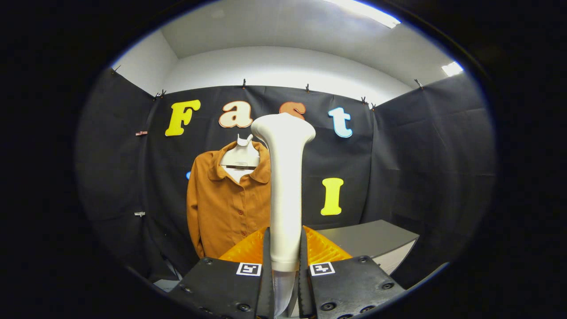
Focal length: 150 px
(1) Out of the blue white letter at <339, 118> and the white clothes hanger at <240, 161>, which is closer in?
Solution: the white clothes hanger
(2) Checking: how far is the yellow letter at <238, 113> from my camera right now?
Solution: 90.5 cm
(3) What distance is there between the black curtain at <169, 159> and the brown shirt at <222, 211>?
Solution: 71.7 cm
